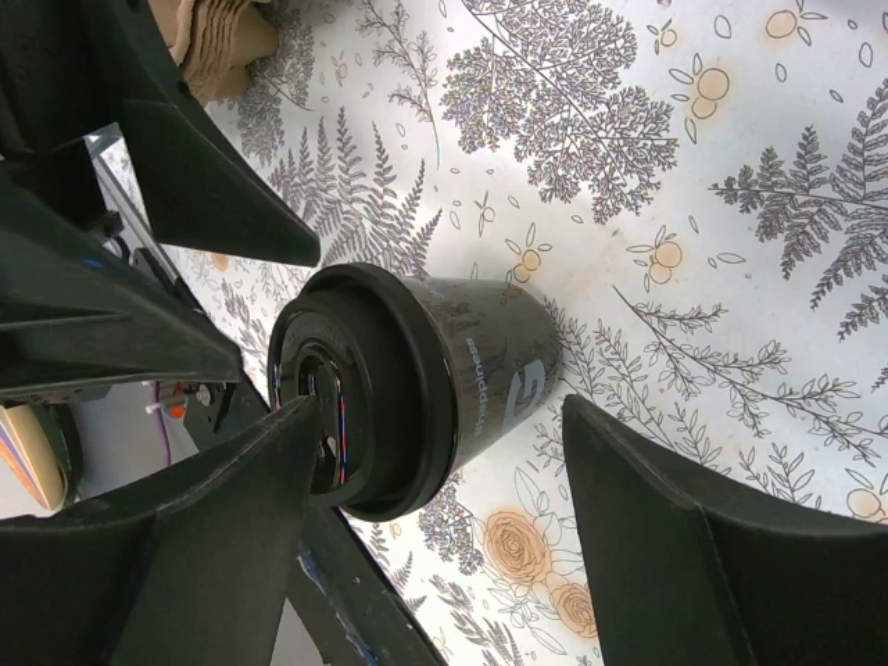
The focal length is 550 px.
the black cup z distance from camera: 16.8 cm
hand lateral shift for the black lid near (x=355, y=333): 2.6 cm left
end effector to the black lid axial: 2.8 cm
